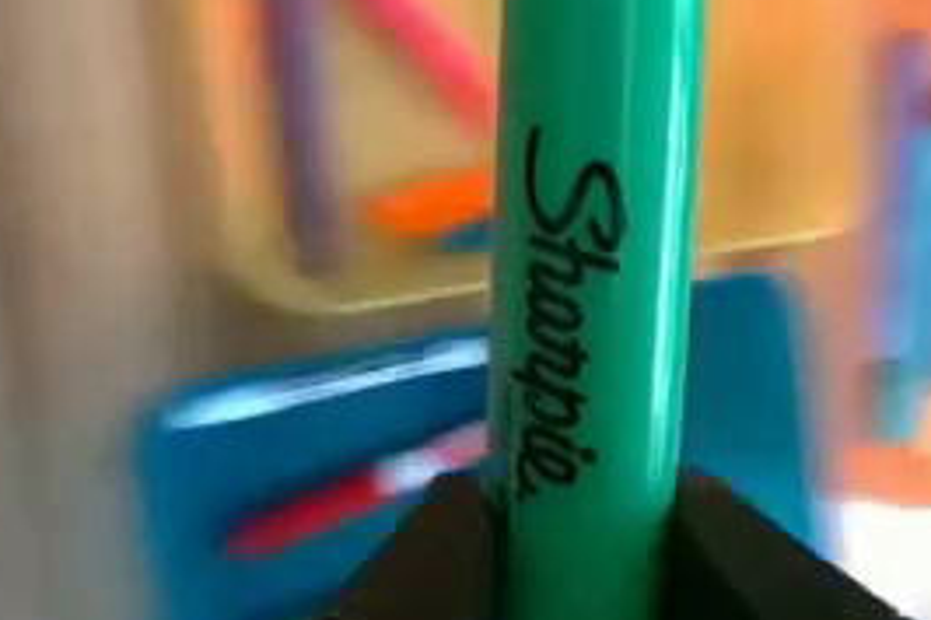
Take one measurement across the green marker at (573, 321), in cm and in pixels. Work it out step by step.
Physical size: about 1.5 cm
Edge pixels: (496, 319), (685, 324)
Size in pixels = sqrt((685 - 496)^2 + (324 - 319)^2) = 189 px
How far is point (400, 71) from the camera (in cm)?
32.8
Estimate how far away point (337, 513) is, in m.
0.324
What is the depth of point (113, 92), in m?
0.291
